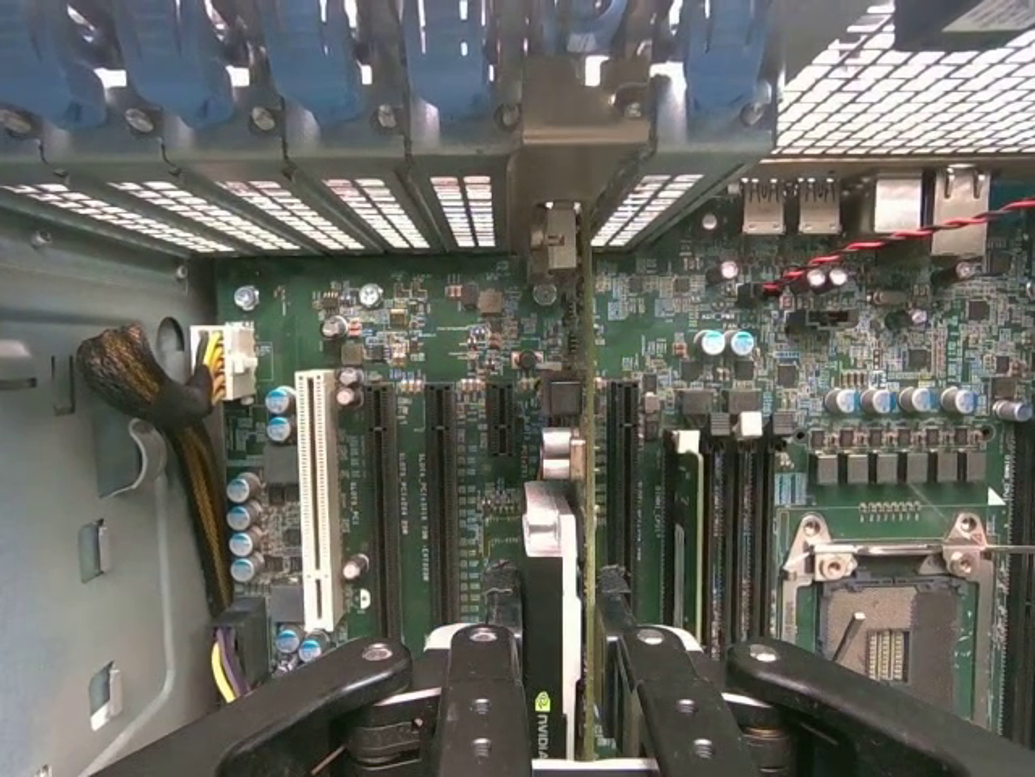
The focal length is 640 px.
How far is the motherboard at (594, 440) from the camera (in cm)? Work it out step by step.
True size: about 27.5 cm
Edge pixels: (226, 412), (1011, 473)
Apparent size = sqrt((1011 - 226)^2 + (473 - 412)^2) = 787 px
Distance from the camera = focal length * true size / apparent size = 640 * 27.5 / 787 = 22.4 cm
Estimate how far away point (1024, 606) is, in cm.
22.3
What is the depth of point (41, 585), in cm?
14.2
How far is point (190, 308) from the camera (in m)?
0.208
